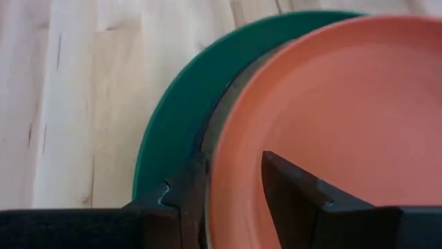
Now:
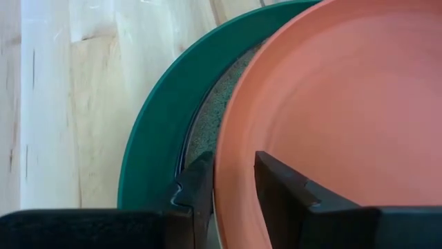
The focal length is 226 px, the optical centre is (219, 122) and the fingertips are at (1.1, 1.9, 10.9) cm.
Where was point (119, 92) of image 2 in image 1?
[138, 81]
